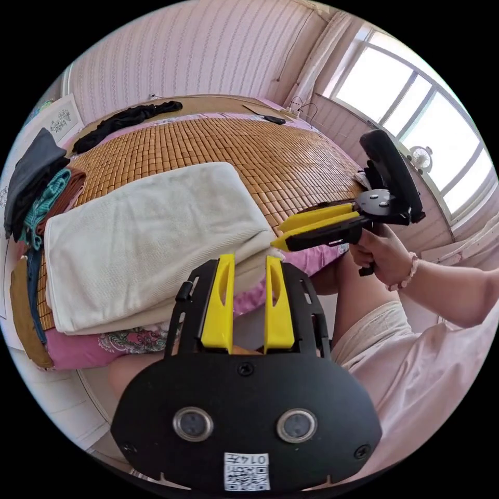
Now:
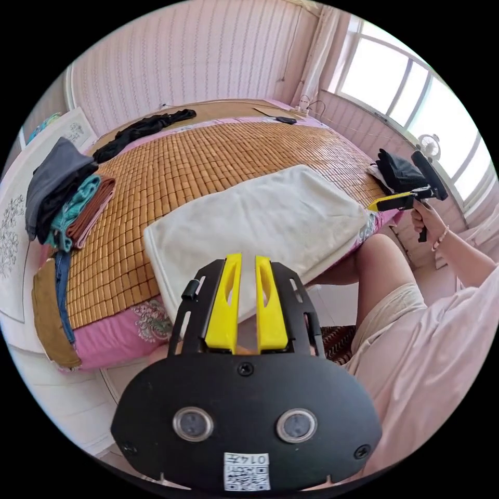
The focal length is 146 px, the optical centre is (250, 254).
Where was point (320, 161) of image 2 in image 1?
[304, 164]
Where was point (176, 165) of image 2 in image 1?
[148, 159]
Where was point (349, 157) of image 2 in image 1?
[336, 162]
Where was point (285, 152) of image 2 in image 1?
[268, 151]
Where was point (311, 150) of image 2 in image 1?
[296, 152]
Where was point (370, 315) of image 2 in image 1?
[347, 335]
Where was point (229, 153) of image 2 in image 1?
[206, 149]
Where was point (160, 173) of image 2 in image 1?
[130, 167]
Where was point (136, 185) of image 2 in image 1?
[106, 180]
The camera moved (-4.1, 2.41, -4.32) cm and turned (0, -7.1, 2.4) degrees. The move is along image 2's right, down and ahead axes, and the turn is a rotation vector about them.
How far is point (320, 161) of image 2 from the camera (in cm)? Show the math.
In image 1: (304, 164)
Lens distortion: too large to triangulate
Depth by eye: about 61.5 cm
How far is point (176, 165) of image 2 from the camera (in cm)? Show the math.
In image 1: (148, 159)
Lens distortion: too large to triangulate
Depth by eye: about 48.1 cm
